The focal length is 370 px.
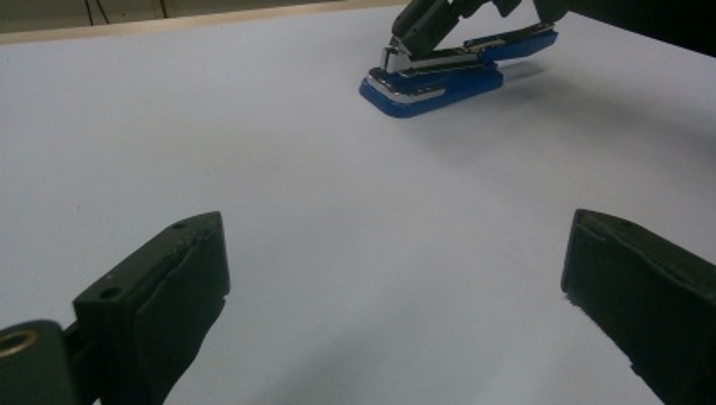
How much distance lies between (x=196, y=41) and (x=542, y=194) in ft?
1.07

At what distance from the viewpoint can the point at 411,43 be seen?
0.26 meters

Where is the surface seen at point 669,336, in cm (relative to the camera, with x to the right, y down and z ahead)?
(5.5, 2.4, 6.4)

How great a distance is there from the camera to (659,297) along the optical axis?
6.5cm

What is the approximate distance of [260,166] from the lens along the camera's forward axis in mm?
222

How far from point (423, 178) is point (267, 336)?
0.13m

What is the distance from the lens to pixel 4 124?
0.23 metres

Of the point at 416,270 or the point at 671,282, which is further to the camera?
the point at 416,270

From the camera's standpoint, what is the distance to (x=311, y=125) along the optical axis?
260 millimetres

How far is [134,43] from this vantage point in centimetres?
32.6

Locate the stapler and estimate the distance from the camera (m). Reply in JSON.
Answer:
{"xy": [431, 80], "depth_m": 0.292}

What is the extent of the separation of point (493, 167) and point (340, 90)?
0.453 ft

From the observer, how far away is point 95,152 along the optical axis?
0.708 ft

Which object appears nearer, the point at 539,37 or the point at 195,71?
the point at 195,71

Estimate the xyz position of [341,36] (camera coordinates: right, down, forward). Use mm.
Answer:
(-17, -177, 388)

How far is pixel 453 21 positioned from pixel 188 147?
202 mm

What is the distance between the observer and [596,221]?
8.0 centimetres

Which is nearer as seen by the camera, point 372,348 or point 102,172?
point 372,348
